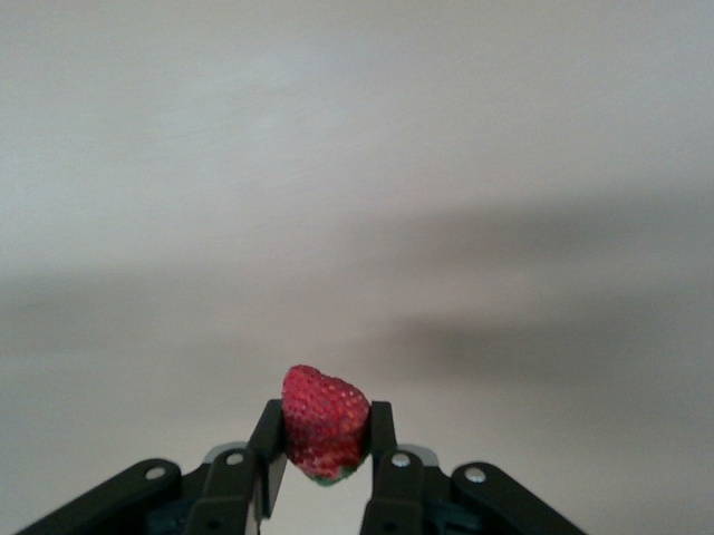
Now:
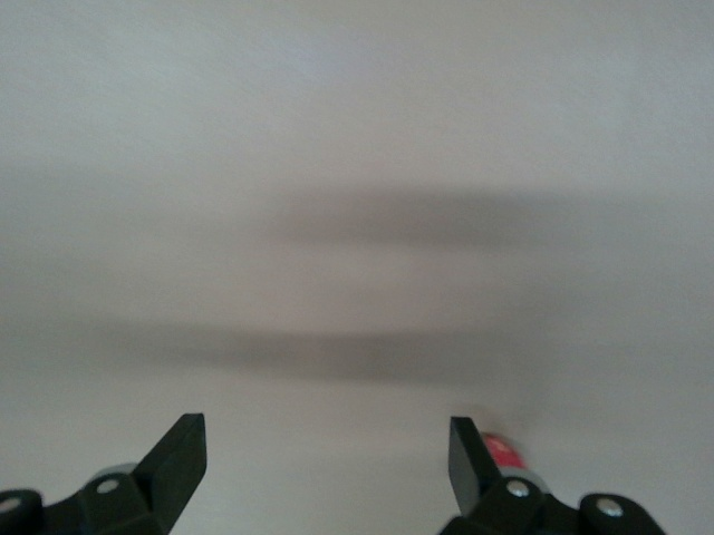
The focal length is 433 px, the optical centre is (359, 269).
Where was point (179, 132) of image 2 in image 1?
[443, 131]
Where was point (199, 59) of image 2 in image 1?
[458, 59]
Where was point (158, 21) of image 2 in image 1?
[419, 35]
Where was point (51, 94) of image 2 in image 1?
[330, 123]
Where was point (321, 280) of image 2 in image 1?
[596, 250]
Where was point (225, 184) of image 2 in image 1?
[491, 172]
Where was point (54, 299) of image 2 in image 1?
[337, 311]
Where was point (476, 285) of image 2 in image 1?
out of view
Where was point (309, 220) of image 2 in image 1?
[578, 190]
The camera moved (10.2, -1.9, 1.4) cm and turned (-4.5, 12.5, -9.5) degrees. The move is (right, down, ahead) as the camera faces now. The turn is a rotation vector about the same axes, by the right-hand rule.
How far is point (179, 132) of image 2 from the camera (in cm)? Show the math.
In image 1: (443, 131)
Lens distortion: small
Corrected for the turn = (443, 131) rotated by (4.5, -12.5, 9.5) degrees = (373, 105)
Parallax in x = 373 - 179 = 194 px
Pixels from centre = 373 - 359 = 14 px
Depth = (focal length * move right - pixels from centre * move ahead) / parallax = (433 * 10.2 - 14 * 1.4) / 194 = (4416.6 - 19.6) / 194 = 4397 / 194 = 22.7 cm
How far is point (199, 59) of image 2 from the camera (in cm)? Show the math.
In image 1: (458, 59)
Lens distortion: small
Corrected for the turn = (458, 59) rotated by (4.5, -12.5, 9.5) degrees = (400, 35)
Parallax in x = 400 - 199 = 201 px
Pixels from centre = 400 - 359 = 41 px
Depth = (focal length * move right - pixels from centre * move ahead) / parallax = (433 * 10.2 - 41 * 1.4) / 201 = (4416.6 - 57.4) / 201 = 4359.2 / 201 = 21.7 cm
